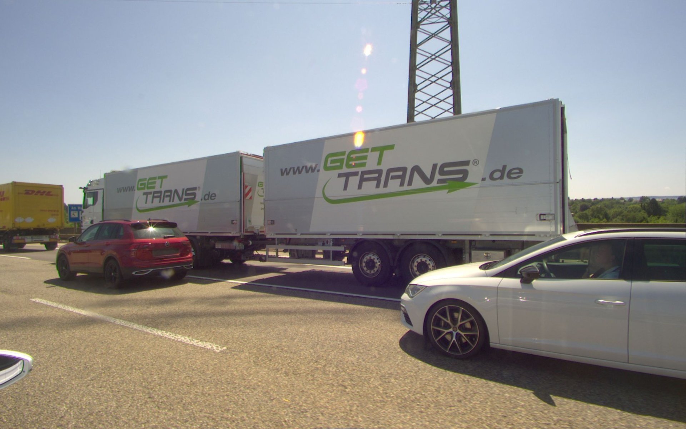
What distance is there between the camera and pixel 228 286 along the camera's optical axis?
8.66m

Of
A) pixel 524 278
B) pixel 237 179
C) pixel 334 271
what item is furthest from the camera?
pixel 334 271

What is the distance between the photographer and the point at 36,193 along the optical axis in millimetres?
21603

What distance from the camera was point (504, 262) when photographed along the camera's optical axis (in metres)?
5.03

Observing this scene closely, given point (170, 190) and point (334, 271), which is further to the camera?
point (170, 190)

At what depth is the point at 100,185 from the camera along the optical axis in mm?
15383

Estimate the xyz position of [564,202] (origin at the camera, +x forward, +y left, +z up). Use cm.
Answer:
(621, -392, 31)

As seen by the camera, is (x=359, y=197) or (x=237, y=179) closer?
(x=359, y=197)

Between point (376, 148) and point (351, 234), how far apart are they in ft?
6.75

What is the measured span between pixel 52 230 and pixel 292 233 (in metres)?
21.5

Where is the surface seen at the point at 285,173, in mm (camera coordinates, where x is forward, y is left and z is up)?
(9720, 1612, 1260)

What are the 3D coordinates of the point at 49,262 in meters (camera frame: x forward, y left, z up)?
(14.67, 12.31, -1.65)

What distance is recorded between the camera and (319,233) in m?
9.06

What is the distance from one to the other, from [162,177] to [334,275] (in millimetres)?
7386

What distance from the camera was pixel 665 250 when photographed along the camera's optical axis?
3142mm

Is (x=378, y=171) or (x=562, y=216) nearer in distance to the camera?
(x=562, y=216)

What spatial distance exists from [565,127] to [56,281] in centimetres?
1264

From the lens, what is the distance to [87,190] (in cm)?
1595

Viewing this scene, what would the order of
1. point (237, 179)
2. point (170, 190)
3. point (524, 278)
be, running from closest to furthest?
point (524, 278) → point (237, 179) → point (170, 190)

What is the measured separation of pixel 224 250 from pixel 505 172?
9.01m

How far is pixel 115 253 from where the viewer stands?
8249 mm

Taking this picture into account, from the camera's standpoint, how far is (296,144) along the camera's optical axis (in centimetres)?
945

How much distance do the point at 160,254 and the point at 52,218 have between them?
1967 centimetres
